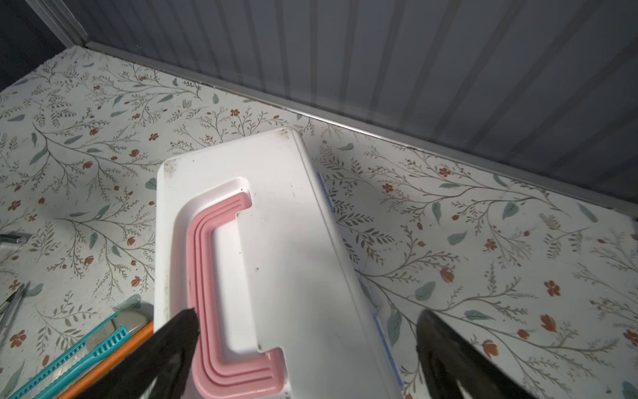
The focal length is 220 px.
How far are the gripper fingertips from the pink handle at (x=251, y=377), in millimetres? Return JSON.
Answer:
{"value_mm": 73}
